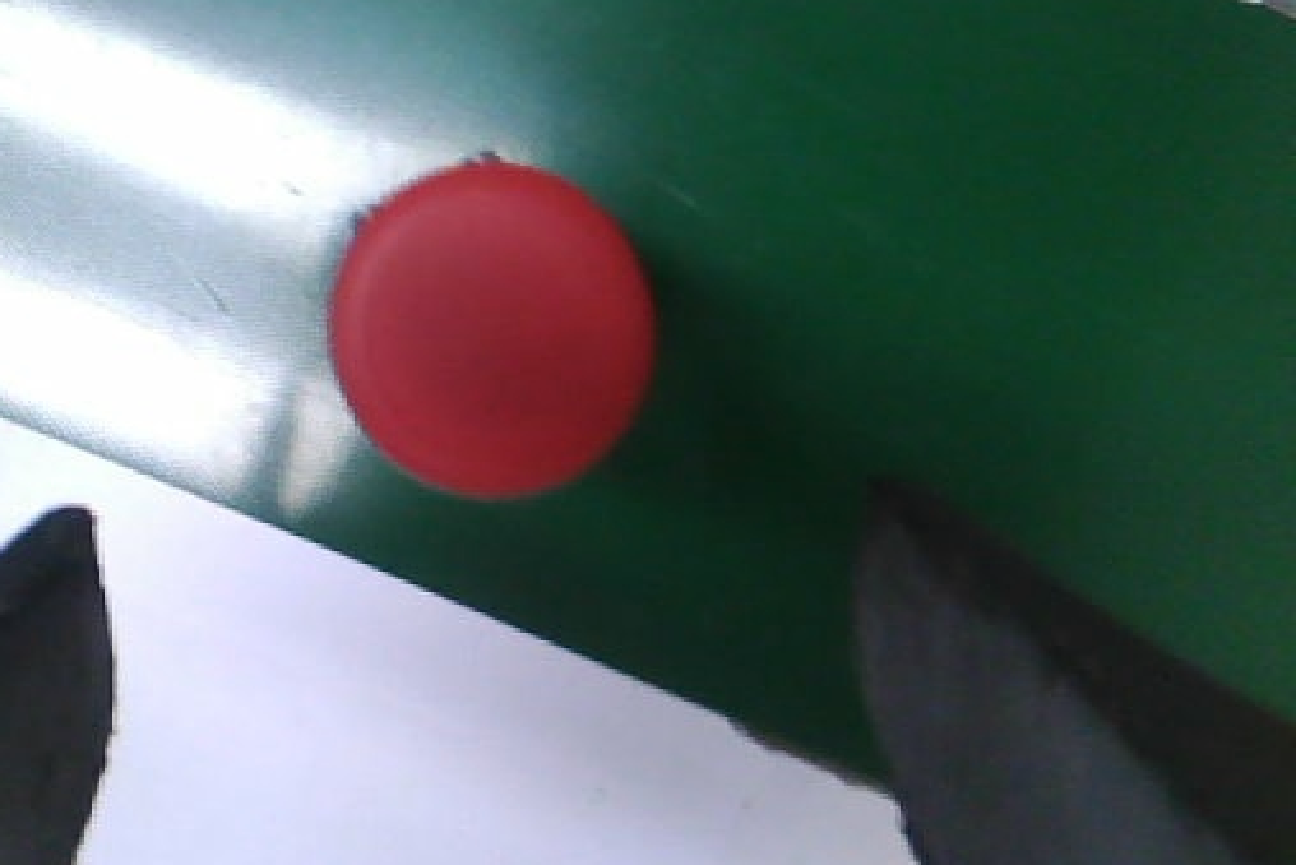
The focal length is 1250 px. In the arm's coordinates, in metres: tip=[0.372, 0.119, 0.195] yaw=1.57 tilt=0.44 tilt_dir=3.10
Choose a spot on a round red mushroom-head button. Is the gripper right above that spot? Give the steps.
Round red mushroom-head button: pixel (493, 315)
Spot straight below the gripper: (492, 516)
Offset right in the image ~ 0.001 m
Offset up in the image ~ 0.027 m
Image right, in the arm's axes = (cos(yaw), sin(yaw)) = (cos(1.57), sin(1.57)) = (0.001, 1.000)
Image up, in the arm's axes = (-sin(yaw), cos(yaw)) = (-1.000, 0.001)
Move = offset right * image right + offset up * image up = 0.001 * (0.001, 1.000) + 0.027 * (-1.000, 0.001) = (-0.027, 0.001) m
Target = tip + move = (0.372, 0.119) + (-0.027, 0.001) = (0.345, 0.120) m
Distance to move = sqrt((-0.027)**2 + 0.001**2) = 0.027 m
Lined up (within 0.02 m)? 0.027 >= 0.02, so no
